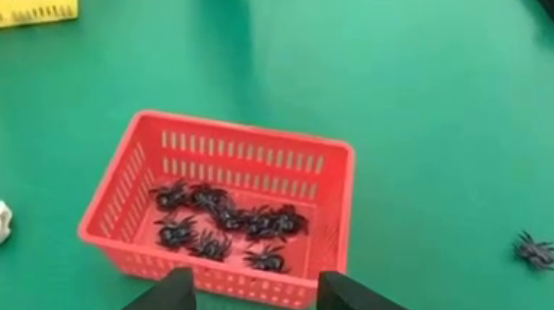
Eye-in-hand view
The red basket width in m? No need to be exact. Answer: around 0.15 m
i need the depth for the red basket
Give it in m. No need to be exact. Answer: around 0.32 m
Next, the distance between the red basket near (125, 184) and the lone spider near (535, 249). Give it in m. No need to be exact. Answer: around 0.29 m
The lone spider — depth in m? No need to be exact. Answer: around 0.33 m
